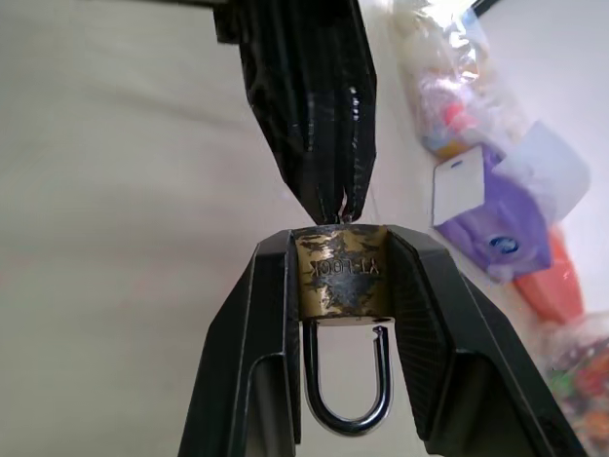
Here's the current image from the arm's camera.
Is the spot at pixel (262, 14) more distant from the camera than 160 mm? nope
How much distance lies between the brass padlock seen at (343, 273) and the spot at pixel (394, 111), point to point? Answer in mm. 376 mm
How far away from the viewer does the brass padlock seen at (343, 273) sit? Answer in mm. 87 mm
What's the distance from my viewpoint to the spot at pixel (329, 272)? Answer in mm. 88 mm
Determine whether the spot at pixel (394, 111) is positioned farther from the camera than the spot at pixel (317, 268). yep
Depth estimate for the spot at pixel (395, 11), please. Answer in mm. 505 mm
